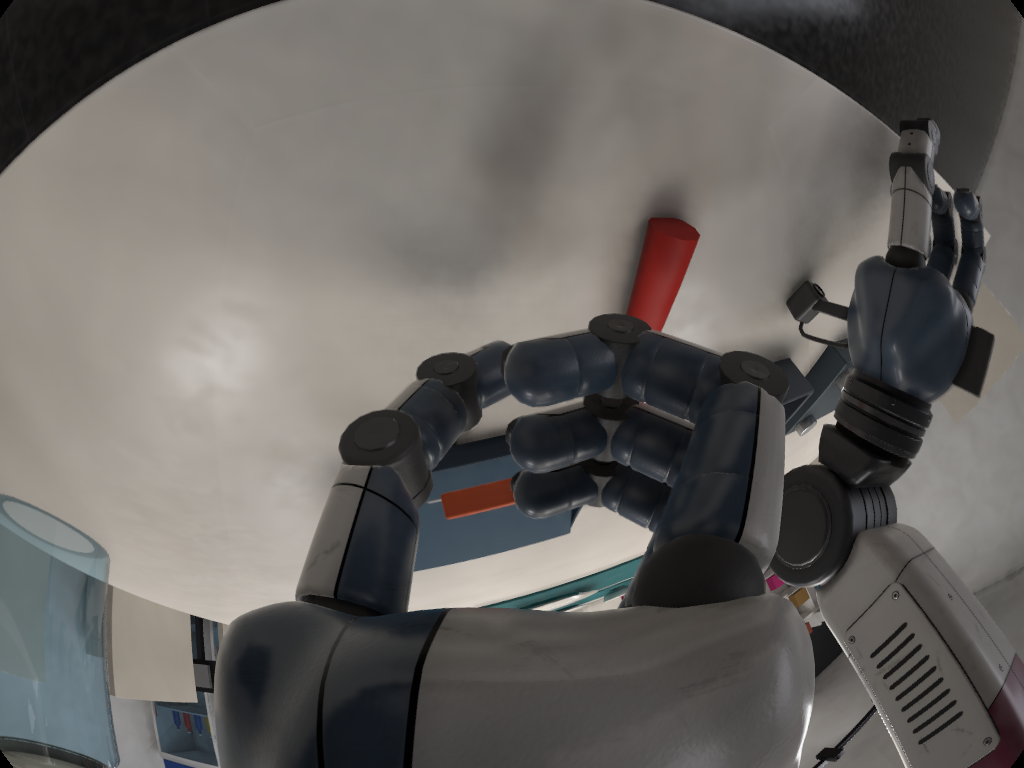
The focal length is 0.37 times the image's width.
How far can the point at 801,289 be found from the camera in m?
0.195

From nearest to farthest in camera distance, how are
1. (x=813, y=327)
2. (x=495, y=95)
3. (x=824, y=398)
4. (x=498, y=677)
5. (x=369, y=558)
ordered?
(x=498, y=677), (x=369, y=558), (x=495, y=95), (x=813, y=327), (x=824, y=398)

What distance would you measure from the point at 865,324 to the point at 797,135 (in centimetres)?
9.5

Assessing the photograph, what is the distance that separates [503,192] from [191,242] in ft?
0.355

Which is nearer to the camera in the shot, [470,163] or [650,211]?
[470,163]

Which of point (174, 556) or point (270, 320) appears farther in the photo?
point (174, 556)

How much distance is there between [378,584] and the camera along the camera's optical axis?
0.200 ft

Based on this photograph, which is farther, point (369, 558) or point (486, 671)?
point (369, 558)

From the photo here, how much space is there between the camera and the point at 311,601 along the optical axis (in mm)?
55

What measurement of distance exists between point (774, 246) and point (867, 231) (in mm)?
122

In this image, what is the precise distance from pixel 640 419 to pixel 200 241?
0.148 m

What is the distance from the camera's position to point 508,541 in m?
0.273

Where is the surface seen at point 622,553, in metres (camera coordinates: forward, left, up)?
(0.784, -0.253, -0.388)

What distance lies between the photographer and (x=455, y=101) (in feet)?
0.286

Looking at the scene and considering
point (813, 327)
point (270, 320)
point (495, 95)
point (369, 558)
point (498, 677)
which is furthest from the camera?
point (813, 327)

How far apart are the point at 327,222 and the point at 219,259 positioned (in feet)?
0.137

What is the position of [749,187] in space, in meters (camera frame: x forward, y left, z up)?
(0.133, -0.108, 0.090)

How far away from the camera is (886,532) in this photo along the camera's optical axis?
4.29 inches

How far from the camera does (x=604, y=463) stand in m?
0.114

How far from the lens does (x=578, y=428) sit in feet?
0.318

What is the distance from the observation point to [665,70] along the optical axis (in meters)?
0.089

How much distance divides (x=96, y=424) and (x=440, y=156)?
8.94 inches

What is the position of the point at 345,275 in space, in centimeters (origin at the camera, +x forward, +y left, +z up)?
(12.1, 5.8, 3.8)
